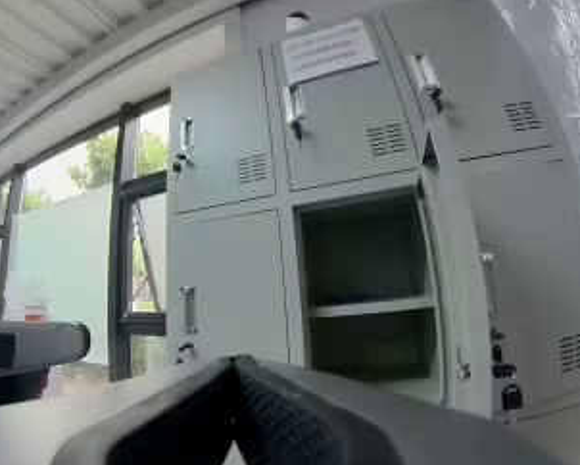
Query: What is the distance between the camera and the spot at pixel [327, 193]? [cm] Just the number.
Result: 57.9
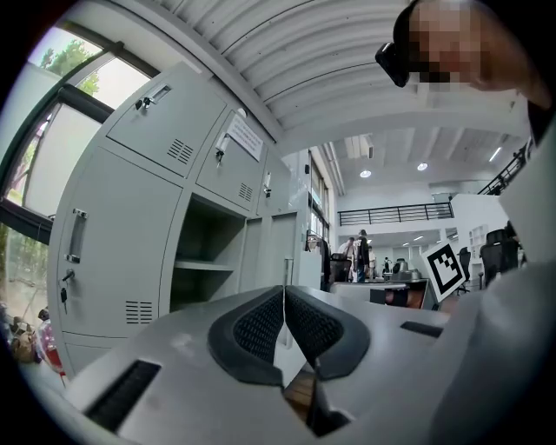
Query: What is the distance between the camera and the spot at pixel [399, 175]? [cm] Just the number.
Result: 459.2
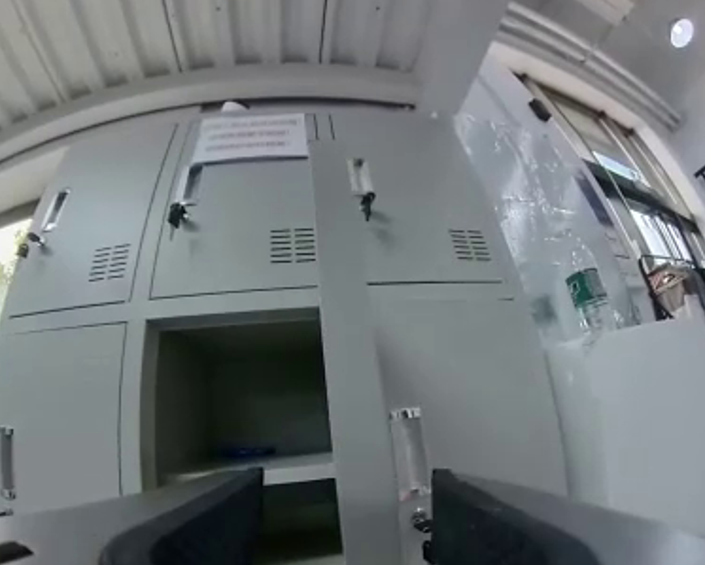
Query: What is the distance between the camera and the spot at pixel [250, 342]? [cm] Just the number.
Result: 51.2
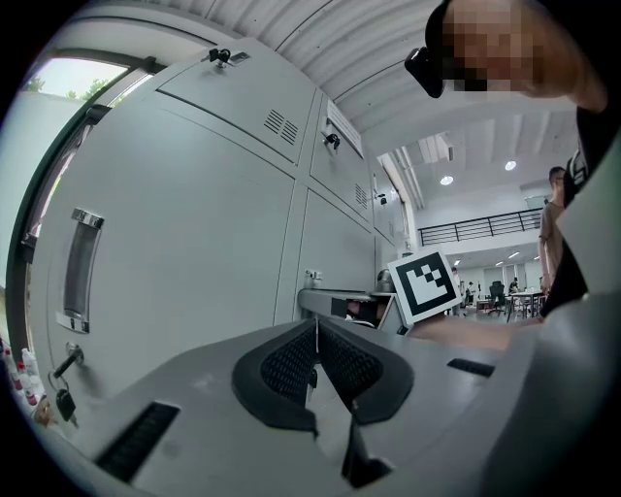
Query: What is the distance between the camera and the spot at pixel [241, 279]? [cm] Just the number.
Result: 15.5
